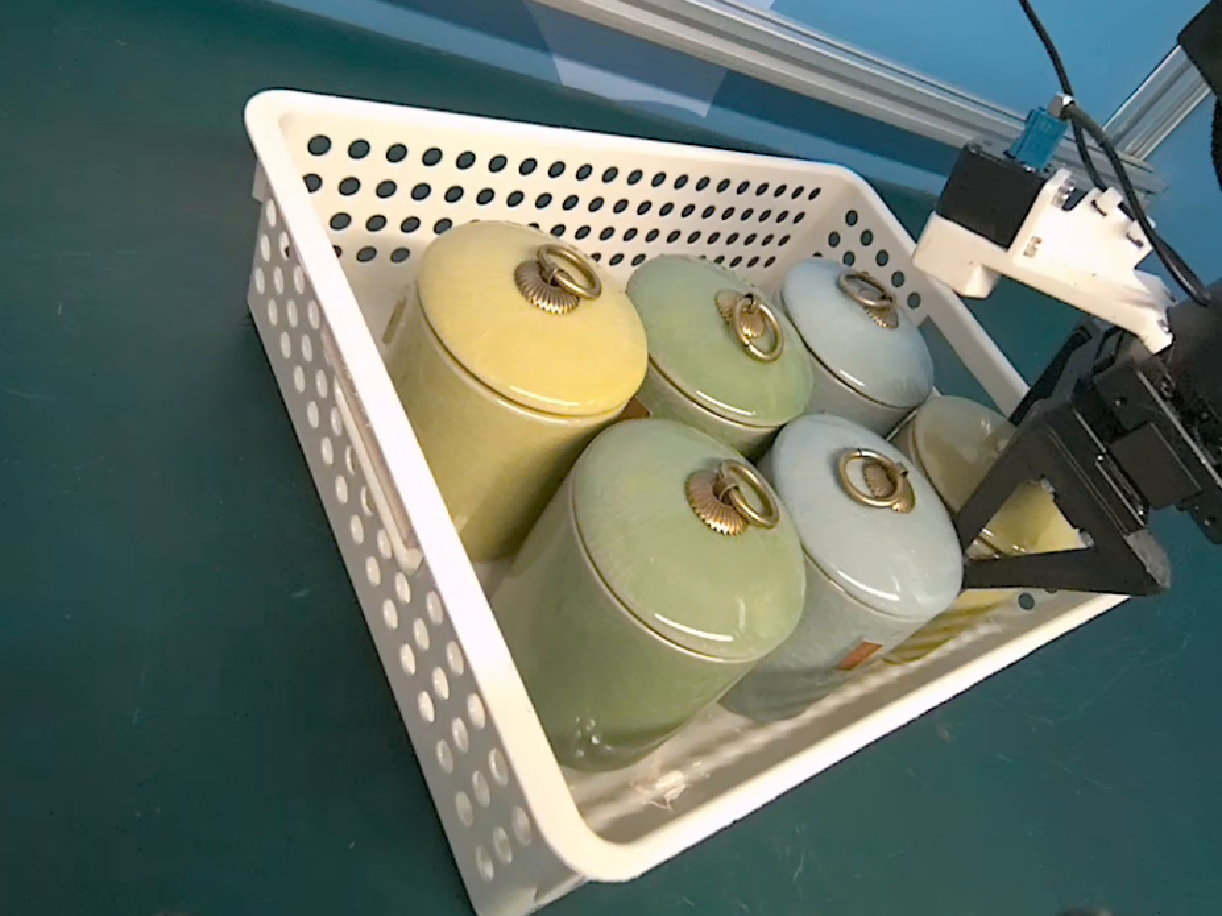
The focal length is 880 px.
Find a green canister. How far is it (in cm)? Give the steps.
Location: (647, 596)
Edges: (555, 495), (723, 691)
Span in pixels = √((723 - 555)² + (691 - 495)²) = 258 px
Actual span ≈ 6.9 cm
Depth = focal length · actual span / span in pixels = 880 · 6.9 / 258 = 23.5 cm
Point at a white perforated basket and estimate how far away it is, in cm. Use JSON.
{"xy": [367, 173], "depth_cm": 32.2}
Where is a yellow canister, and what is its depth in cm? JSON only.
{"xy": [516, 343], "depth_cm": 25.9}
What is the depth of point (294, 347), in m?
0.297
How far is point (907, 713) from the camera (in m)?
0.261
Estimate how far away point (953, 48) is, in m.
0.657
